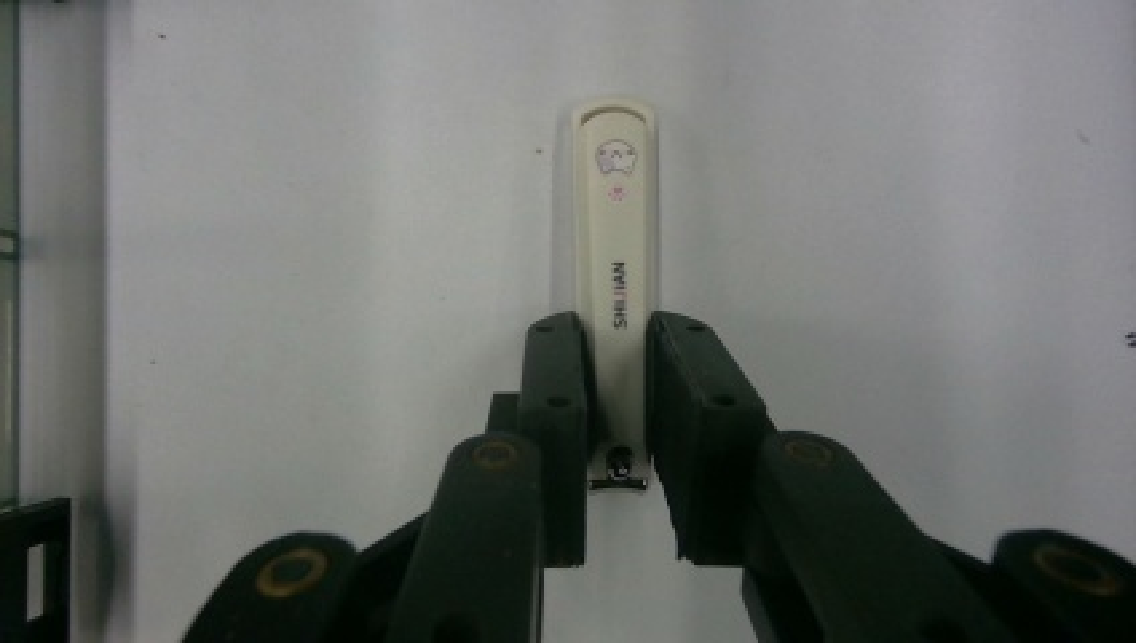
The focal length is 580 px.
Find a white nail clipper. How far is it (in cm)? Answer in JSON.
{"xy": [612, 124], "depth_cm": 9.3}
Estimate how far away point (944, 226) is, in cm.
11.4
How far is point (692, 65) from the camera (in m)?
0.11
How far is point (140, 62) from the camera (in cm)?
11.0
